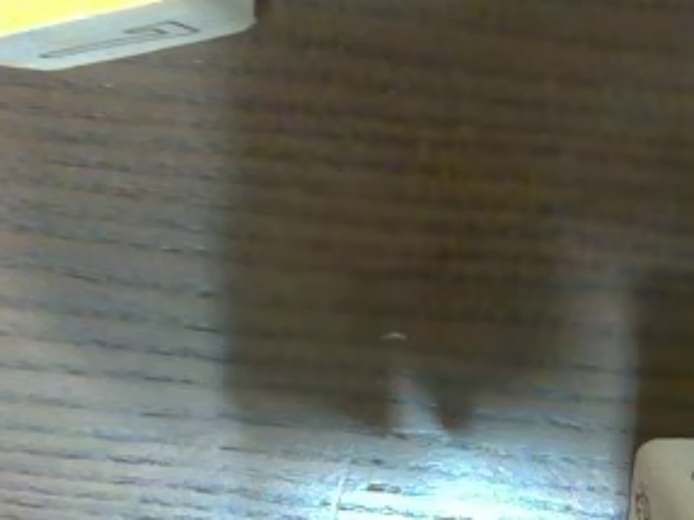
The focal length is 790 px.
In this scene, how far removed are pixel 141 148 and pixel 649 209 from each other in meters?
0.069

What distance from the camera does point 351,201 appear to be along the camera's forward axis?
10.8 centimetres

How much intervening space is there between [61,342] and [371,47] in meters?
0.060

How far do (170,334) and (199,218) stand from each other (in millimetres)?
17

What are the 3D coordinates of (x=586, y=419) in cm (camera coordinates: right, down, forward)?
(3.5, 2.3, 11.0)

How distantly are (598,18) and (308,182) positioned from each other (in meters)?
0.044

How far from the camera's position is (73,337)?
0.116 meters

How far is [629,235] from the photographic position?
10.5 centimetres

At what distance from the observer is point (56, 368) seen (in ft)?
0.384

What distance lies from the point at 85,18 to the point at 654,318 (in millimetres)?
80

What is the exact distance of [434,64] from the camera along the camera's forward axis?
104mm

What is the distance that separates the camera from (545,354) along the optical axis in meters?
0.109

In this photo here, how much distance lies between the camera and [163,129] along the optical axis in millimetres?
109

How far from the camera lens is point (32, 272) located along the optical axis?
0.376ft

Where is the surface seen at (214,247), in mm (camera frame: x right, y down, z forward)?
(-18, -2, 111)

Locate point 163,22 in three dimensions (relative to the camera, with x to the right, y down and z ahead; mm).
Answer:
(-19, -25, 88)

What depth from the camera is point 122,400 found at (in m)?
0.117

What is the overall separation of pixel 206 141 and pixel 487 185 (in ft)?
0.126
